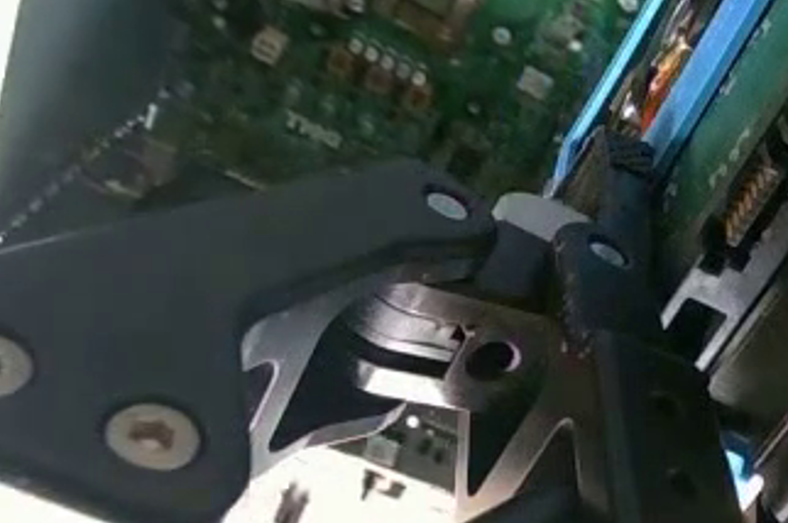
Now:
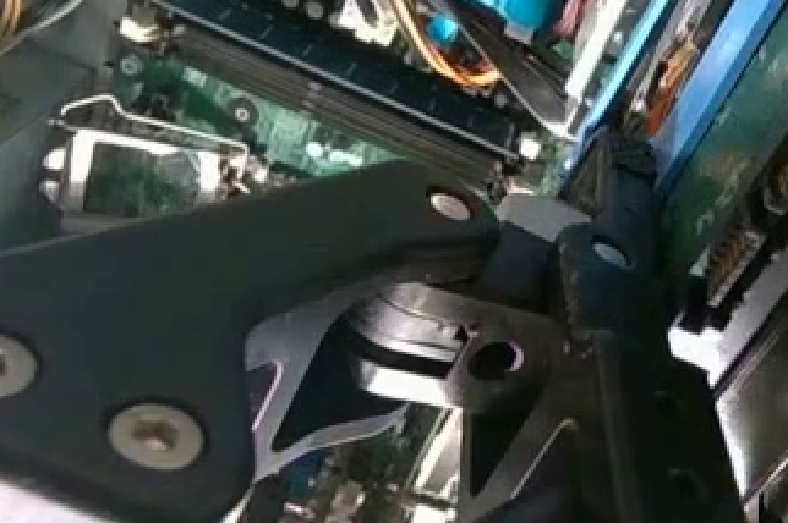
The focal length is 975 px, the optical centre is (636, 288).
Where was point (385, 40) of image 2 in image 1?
out of view
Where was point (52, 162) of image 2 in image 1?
out of view
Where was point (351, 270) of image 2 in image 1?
on the gripper
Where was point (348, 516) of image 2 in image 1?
hidden
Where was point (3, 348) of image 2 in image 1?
on the gripper
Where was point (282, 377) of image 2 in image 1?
on the gripper
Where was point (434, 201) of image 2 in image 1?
on the gripper
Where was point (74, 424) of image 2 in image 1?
on the gripper
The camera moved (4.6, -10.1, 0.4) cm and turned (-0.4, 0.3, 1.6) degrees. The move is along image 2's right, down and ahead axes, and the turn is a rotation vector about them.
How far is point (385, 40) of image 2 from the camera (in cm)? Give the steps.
Match in image 1: out of view, so can't triangulate
Estimated depth: about 34.6 cm
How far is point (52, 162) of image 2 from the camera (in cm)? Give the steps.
Match in image 1: out of view, so can't triangulate
Estimated depth: about 36.1 cm
